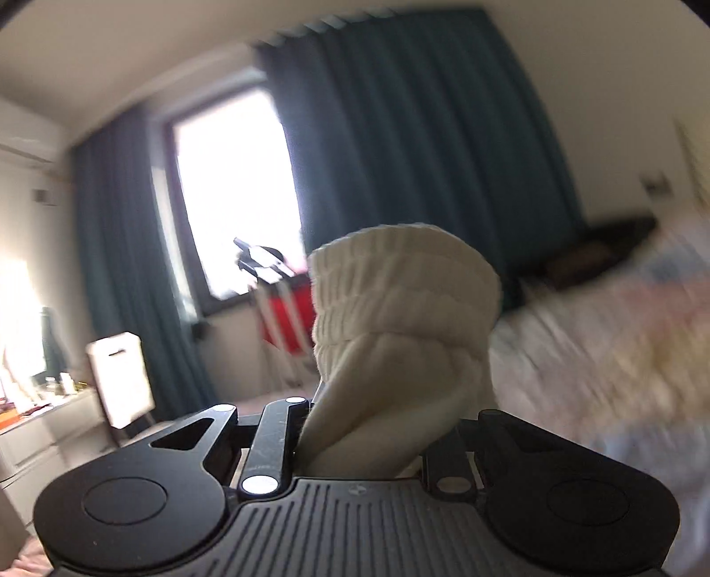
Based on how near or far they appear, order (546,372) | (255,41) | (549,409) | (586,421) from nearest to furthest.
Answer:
(586,421) < (549,409) < (546,372) < (255,41)

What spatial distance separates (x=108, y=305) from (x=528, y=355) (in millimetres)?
2126

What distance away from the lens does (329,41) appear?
4.797ft

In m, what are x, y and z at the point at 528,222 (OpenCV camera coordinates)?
(0.915, -0.454, 1.563)

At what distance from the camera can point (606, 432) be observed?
0.28 meters

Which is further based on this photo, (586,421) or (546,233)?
(546,233)

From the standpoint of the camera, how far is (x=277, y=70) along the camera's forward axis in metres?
1.49

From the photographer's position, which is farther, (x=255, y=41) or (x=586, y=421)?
(x=255, y=41)

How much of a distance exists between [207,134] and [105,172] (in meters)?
0.76

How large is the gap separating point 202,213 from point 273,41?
1.15m

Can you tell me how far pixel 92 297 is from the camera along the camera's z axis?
5.243ft

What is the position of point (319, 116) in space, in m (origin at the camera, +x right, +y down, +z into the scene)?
(-0.195, -0.990, 1.505)

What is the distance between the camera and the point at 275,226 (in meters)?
1.72

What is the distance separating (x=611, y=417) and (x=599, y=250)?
47.50 inches

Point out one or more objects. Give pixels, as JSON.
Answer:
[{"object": "ribbed cuff", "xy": [402, 284]}]

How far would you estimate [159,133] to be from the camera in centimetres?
167.6

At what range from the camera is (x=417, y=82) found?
1.48 meters

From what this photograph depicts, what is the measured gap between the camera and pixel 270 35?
140.8cm
